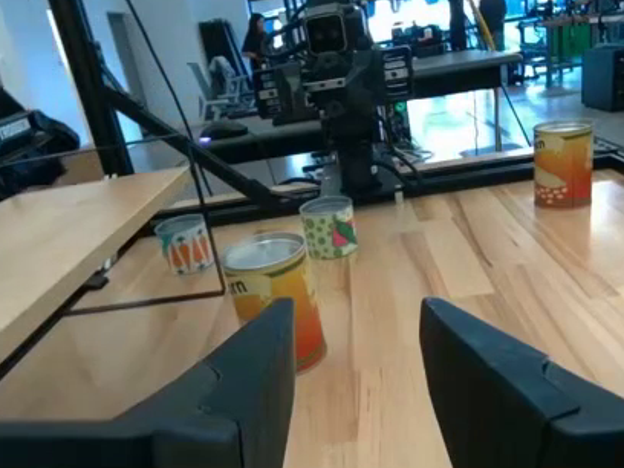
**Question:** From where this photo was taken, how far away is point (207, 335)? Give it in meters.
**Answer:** ~0.481 m

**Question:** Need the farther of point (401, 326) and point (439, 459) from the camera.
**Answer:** point (401, 326)

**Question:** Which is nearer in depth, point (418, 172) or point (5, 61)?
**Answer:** point (418, 172)

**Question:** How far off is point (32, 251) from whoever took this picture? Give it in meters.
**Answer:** ~0.332 m

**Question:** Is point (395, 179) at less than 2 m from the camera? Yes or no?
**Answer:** yes

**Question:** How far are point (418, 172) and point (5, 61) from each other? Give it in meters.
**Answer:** ~3.867 m

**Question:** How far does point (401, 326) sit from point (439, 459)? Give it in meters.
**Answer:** ~0.149 m

